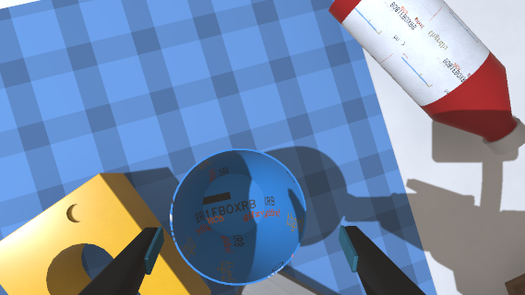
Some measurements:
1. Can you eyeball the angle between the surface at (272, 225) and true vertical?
17°
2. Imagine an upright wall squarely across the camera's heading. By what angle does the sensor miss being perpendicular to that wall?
9°
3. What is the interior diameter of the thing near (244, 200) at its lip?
79 mm
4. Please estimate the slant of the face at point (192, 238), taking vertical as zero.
10°
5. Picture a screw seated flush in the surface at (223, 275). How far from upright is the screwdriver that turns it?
88°
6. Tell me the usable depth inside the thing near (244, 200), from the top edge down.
75 mm
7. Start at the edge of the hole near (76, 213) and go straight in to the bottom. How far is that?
3 mm
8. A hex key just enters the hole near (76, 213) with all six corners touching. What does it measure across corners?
12 mm
